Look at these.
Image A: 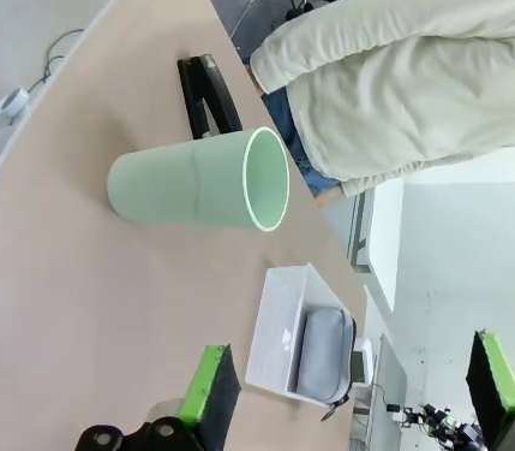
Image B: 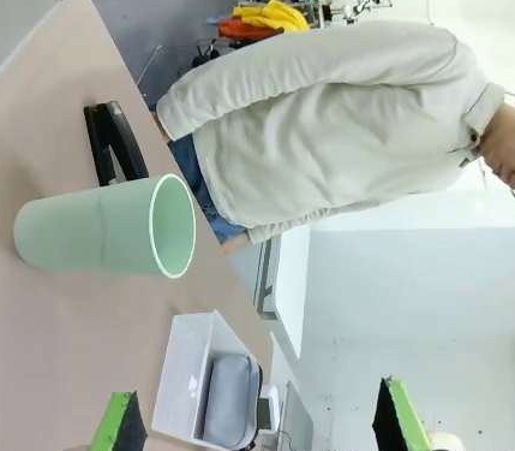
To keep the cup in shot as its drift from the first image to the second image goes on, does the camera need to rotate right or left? Left
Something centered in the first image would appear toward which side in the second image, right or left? Left
